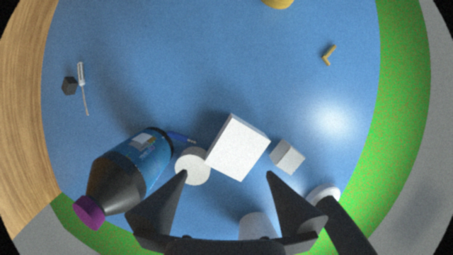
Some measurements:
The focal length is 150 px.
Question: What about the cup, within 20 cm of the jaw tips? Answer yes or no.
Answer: yes

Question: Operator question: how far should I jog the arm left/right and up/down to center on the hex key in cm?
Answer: right 16.0 cm; up 13.9 cm

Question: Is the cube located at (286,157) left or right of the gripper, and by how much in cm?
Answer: right 8.2 cm

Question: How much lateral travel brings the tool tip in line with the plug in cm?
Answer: left 6.9 cm

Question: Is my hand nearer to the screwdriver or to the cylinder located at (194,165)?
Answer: the cylinder

